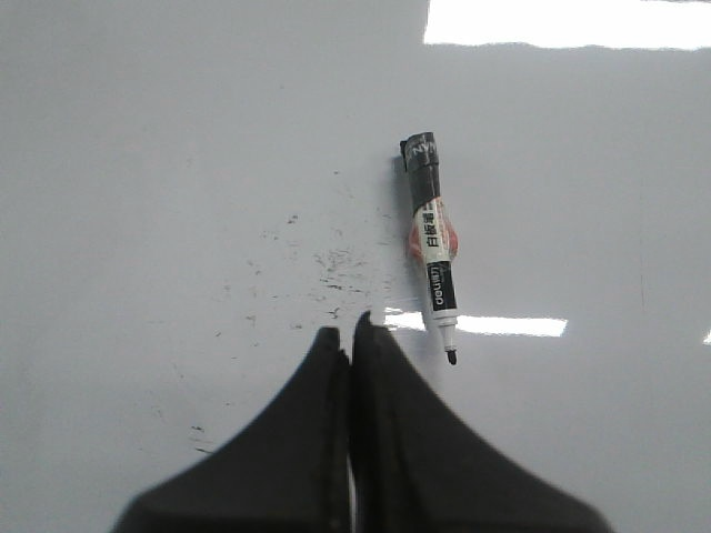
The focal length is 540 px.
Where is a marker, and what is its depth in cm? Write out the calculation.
Location: (433, 241)
Edge pixels: (409, 138), (454, 333)
Apparent size = √((454 − 409)² + (333 − 138)²) = 200 px
Physical size ≈ 11.8 cm
Depth = focal length × physical size ÷ apparent size = 540 × 11.8 ÷ 200 = 31.9 cm
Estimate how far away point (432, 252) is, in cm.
31.5
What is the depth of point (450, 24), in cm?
36.9
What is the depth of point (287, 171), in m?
0.349
